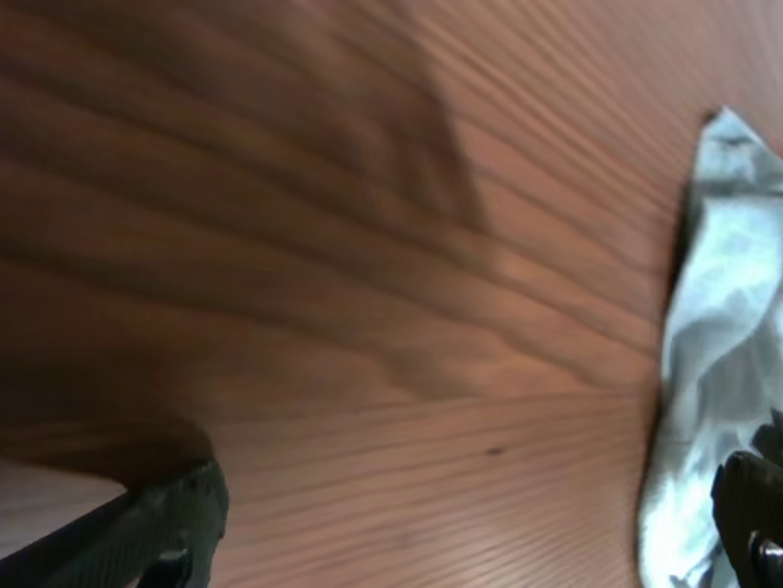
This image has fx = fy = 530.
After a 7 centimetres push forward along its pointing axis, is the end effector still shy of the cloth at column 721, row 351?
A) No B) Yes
B)
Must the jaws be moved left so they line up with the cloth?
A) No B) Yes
A)
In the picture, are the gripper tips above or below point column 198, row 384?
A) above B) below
B)
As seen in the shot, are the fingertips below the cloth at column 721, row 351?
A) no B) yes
B)
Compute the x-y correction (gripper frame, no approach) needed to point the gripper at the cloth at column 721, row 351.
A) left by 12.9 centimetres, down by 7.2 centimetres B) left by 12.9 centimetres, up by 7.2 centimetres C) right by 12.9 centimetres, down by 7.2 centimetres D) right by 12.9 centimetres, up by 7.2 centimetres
C)
